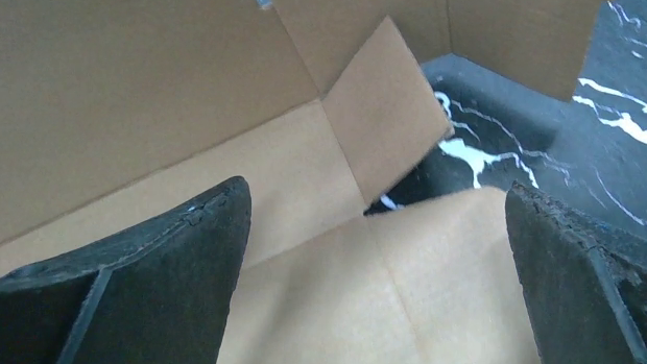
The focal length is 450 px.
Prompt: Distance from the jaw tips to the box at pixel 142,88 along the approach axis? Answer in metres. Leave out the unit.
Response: 0.04

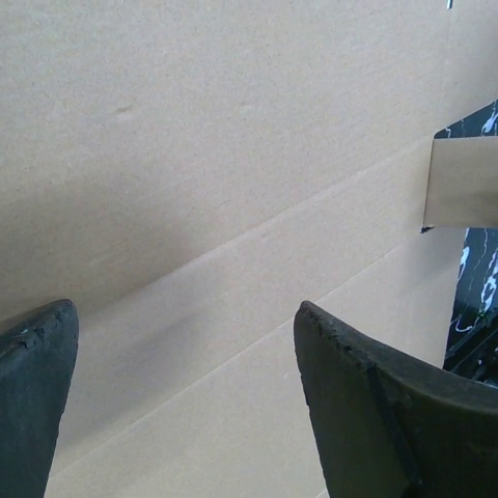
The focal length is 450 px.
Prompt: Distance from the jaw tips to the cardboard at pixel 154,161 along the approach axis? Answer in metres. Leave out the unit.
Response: 0.03

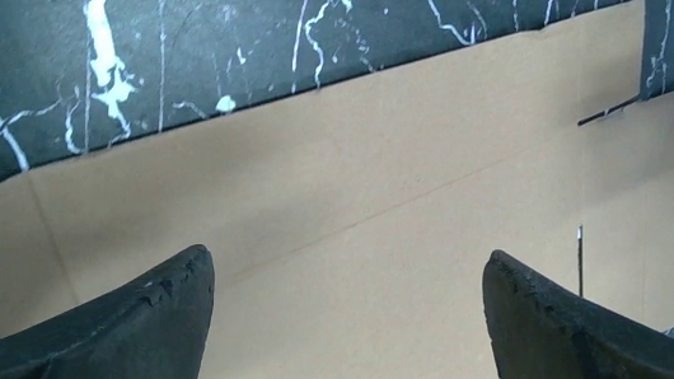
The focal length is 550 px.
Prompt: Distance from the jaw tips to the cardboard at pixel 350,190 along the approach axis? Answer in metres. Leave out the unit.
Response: 0.06

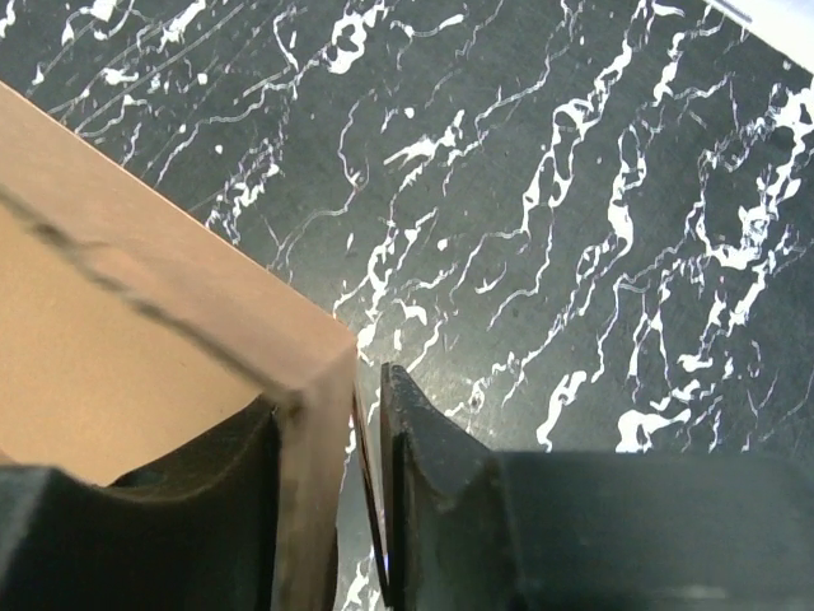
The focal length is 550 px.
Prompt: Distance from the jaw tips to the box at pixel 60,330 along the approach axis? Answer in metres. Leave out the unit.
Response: 0.12

